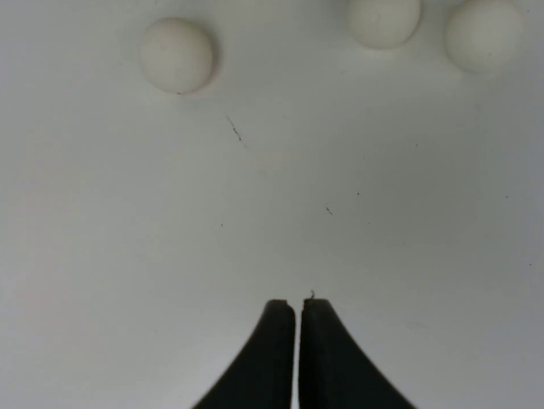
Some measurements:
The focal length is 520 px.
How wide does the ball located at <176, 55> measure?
~4 centimeters.
